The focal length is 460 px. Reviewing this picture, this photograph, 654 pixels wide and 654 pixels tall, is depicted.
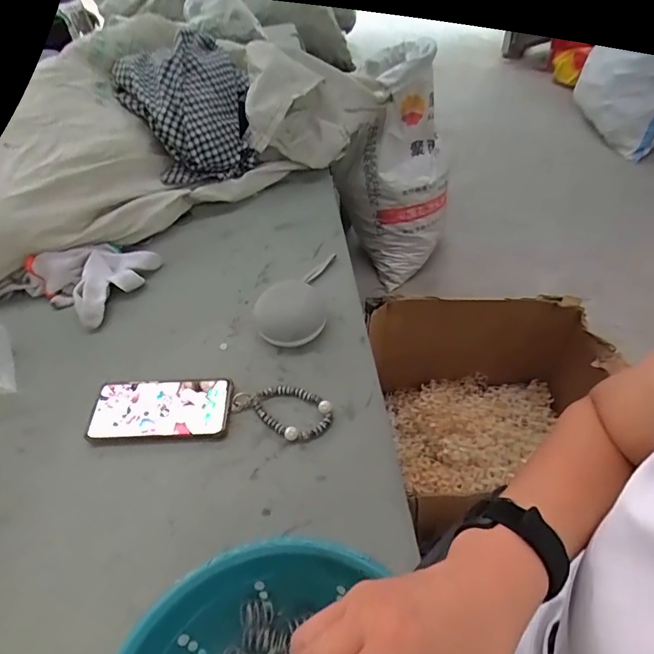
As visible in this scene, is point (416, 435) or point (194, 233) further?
point (416, 435)

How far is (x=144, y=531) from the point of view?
0.487 metres

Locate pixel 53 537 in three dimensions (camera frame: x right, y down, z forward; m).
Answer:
(-0.286, 0.220, 0.486)

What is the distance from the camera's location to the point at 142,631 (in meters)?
0.349

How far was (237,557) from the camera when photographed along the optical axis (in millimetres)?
377

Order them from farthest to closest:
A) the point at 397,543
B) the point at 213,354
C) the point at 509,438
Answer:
the point at 509,438 > the point at 213,354 > the point at 397,543

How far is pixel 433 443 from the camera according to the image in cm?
115.6

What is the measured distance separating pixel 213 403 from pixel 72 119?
0.545 metres

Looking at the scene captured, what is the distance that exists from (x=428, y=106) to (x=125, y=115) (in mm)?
845

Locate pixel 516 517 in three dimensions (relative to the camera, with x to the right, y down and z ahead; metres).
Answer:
(0.118, 0.119, 0.288)

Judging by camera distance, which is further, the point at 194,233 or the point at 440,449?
the point at 440,449

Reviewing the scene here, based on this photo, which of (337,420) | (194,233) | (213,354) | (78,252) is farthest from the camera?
(194,233)

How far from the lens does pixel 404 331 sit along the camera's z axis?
1125 mm

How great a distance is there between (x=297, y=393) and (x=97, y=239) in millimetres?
421

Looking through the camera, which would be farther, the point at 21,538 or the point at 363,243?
the point at 363,243

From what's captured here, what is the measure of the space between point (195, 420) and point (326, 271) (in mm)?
304

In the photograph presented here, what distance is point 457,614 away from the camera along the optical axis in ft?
0.762

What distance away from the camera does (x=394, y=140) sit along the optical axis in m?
1.354

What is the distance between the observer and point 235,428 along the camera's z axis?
55.5 cm

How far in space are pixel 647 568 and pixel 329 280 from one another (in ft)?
1.748

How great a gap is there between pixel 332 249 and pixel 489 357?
0.609m

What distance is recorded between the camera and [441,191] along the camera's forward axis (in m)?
1.436

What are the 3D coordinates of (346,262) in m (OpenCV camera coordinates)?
(0.030, -0.102, 0.725)
